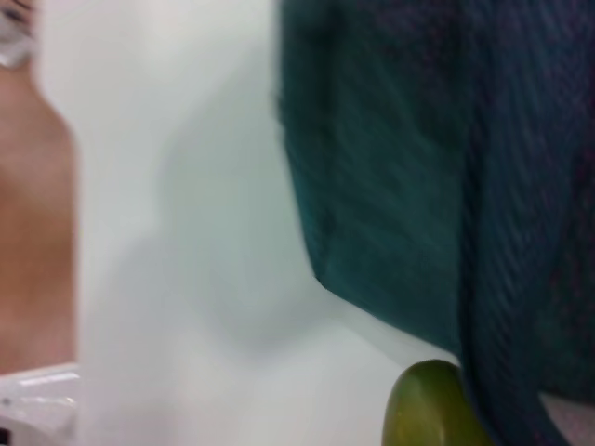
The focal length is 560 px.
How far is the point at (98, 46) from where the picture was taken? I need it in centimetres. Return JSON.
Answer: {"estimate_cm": 32.3}
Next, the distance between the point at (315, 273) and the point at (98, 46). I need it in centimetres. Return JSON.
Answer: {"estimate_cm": 18.5}
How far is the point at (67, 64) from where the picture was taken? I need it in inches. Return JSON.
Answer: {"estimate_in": 12.6}
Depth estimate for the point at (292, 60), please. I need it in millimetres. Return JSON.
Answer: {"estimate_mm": 295}
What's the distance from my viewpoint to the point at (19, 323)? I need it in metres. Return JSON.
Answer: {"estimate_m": 1.171}
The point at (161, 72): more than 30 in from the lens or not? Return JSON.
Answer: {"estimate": false}
